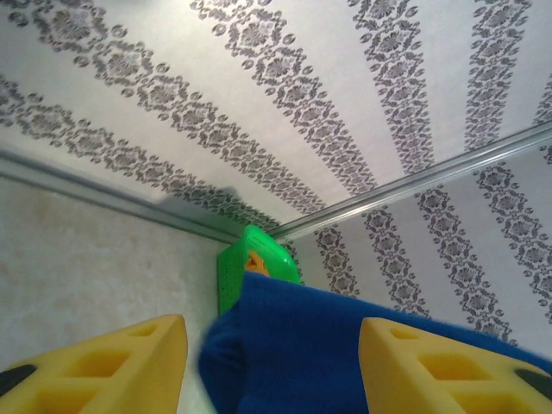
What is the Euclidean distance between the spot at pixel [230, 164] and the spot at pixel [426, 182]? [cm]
~48.2 cm
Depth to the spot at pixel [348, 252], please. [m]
~0.862 m
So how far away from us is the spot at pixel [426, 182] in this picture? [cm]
~79.8 cm
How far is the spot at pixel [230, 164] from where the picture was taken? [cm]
~59.7 cm
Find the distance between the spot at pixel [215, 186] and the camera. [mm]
~655 mm
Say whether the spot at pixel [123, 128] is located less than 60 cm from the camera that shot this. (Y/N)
Y
